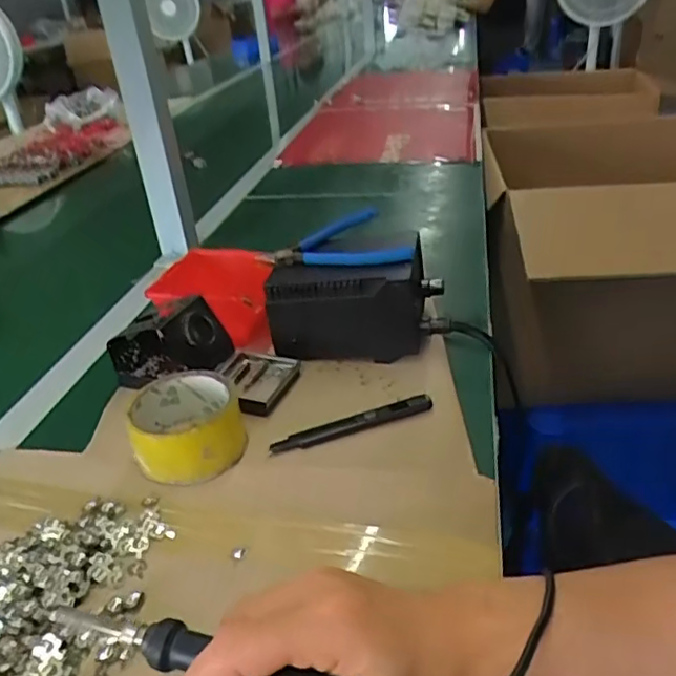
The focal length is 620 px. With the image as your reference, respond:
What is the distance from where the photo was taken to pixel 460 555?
0.396 metres

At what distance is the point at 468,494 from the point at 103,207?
131.8cm

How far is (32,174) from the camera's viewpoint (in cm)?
121.8

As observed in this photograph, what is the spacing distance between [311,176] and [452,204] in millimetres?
312

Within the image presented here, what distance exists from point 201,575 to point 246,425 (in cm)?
15.1

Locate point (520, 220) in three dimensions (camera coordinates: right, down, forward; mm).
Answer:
(314, -202, 1076)

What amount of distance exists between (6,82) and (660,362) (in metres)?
2.015

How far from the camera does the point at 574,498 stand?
74.1 cm

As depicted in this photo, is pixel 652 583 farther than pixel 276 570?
No

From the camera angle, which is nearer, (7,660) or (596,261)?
(7,660)

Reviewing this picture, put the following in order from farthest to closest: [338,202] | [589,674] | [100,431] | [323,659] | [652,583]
[338,202]
[100,431]
[652,583]
[589,674]
[323,659]

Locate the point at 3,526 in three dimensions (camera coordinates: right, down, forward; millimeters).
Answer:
(-240, 135, 448)

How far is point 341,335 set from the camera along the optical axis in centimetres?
58.5

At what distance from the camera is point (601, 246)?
105.5cm

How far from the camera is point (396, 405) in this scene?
20.69 inches

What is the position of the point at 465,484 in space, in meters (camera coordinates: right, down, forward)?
(0.091, 0.105, 0.448)

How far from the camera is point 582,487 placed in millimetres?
737

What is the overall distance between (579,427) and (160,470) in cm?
104.3

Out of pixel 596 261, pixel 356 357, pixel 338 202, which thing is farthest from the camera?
pixel 596 261

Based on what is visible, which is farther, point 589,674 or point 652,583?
point 652,583

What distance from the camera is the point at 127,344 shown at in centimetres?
58.3

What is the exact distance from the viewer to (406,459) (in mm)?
473

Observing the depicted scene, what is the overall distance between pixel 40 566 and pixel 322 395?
264 mm
